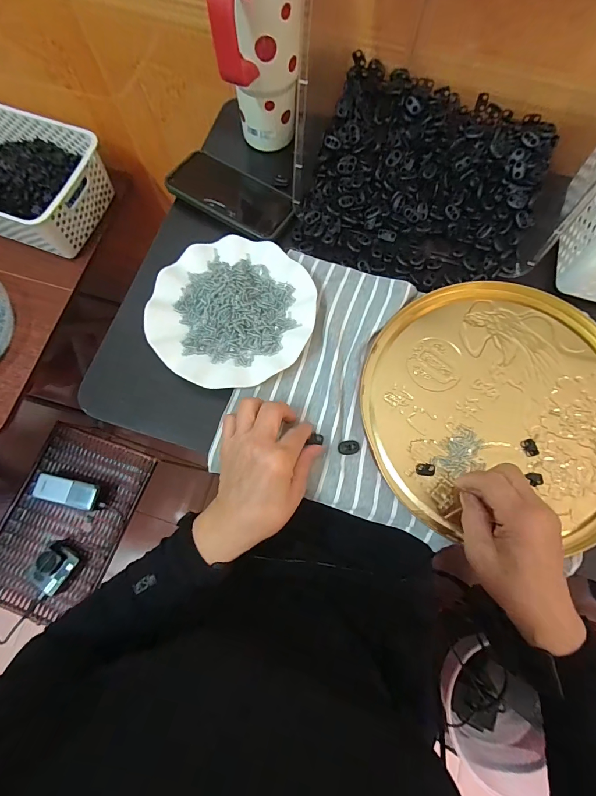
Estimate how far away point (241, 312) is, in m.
0.404
